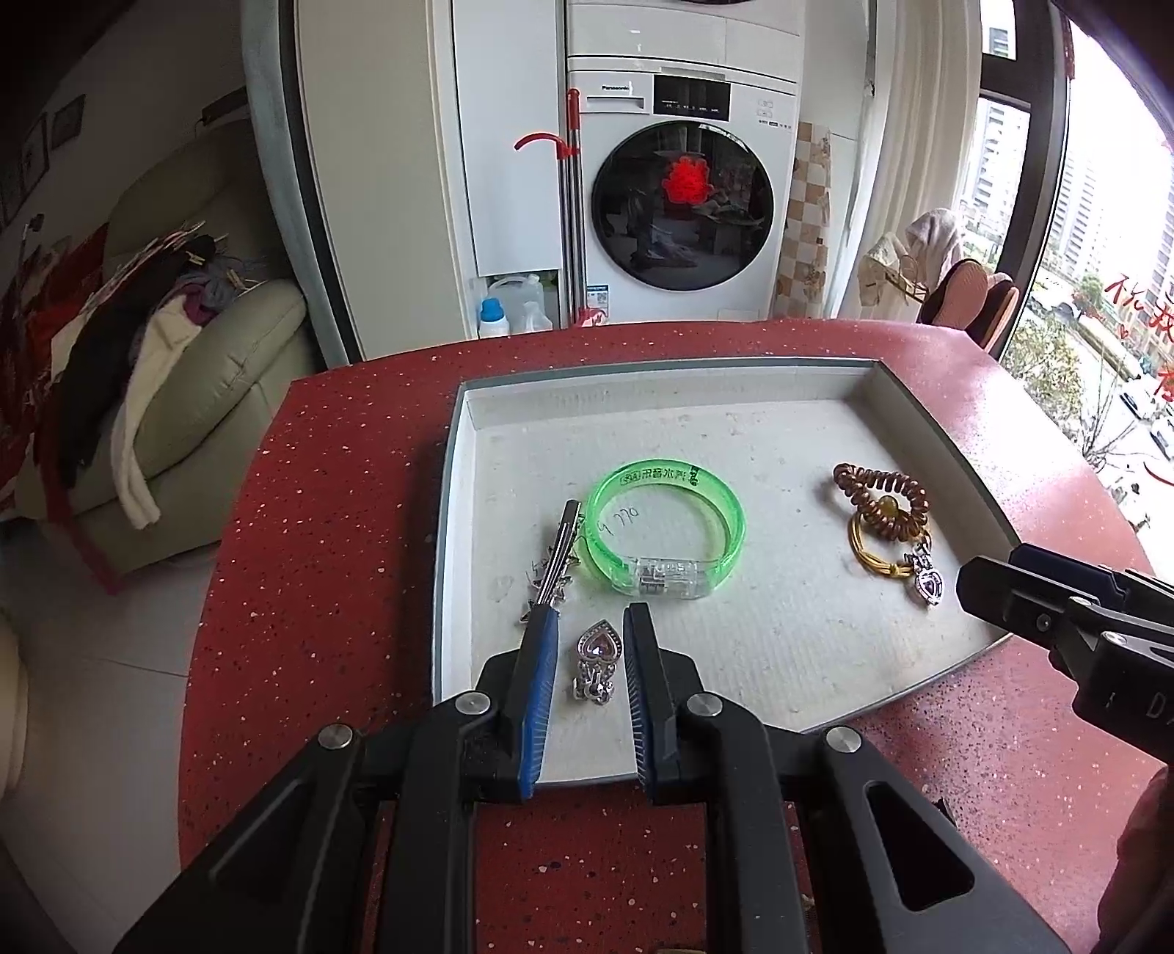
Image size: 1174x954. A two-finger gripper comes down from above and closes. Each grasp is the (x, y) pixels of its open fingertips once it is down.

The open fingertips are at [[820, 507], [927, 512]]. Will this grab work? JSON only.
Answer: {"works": true}

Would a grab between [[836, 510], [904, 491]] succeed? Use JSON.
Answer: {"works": true}

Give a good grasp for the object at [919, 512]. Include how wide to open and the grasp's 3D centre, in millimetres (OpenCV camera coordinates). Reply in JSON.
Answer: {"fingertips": [[817, 511], [931, 509]], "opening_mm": 82, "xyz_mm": [158, 5, 214]}

